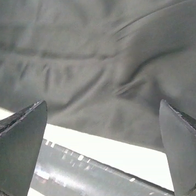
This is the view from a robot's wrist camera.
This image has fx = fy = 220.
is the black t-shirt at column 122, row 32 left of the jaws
Nope

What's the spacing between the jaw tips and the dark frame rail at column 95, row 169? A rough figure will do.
Roughly 18 cm

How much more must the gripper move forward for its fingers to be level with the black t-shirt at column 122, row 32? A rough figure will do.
Roughly 10 cm

